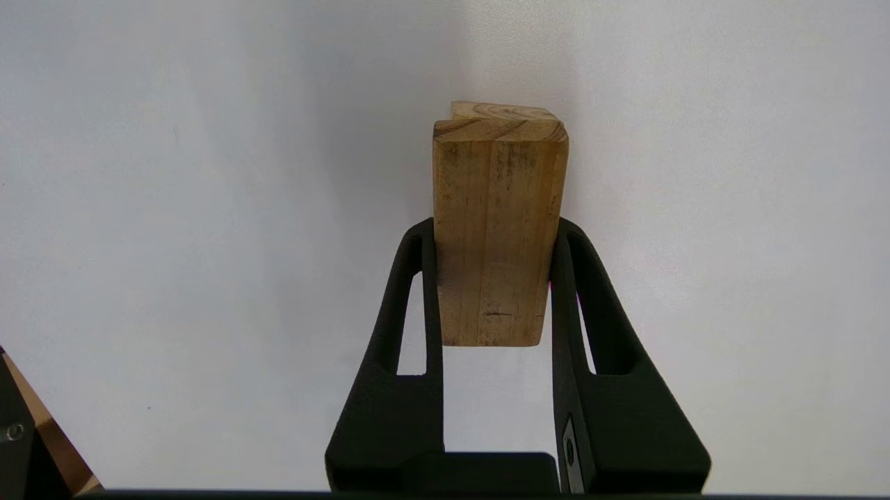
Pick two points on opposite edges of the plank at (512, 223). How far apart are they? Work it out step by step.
Real size ≈ 3.5 cm
Opposite edges: (433, 223), (557, 224)
Apparent size = sqrt((557 - 433)^2 + (224 - 223)^2) = 124 px
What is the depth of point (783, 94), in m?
0.17
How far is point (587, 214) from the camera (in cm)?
18.7
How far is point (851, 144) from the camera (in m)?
0.18
